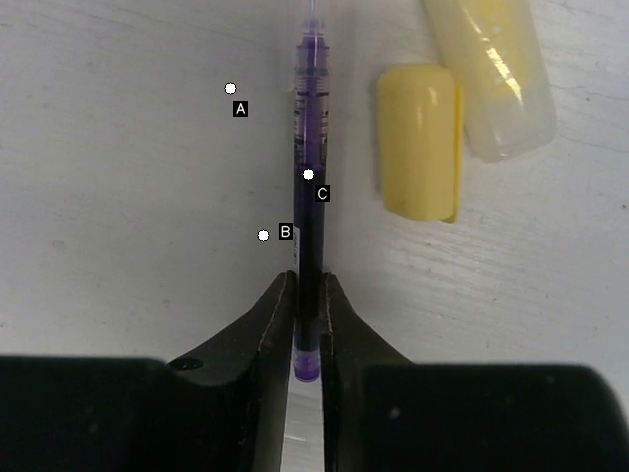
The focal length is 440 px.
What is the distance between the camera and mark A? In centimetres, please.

Mark A sits about 13.0 centimeters away.

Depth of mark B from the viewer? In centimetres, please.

14.5 centimeters, roughly.

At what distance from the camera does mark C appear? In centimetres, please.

12.7 centimeters or so.

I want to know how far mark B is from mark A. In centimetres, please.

Around 4.6 centimeters.

